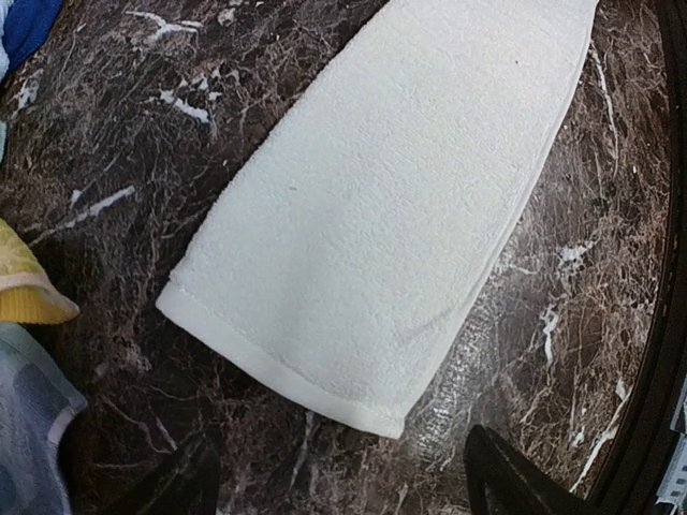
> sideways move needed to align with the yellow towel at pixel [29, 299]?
16.0 centimetres left
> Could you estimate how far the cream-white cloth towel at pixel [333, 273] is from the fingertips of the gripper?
8.6 centimetres
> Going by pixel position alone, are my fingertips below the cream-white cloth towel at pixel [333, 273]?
yes
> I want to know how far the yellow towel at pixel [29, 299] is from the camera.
14.4 centimetres
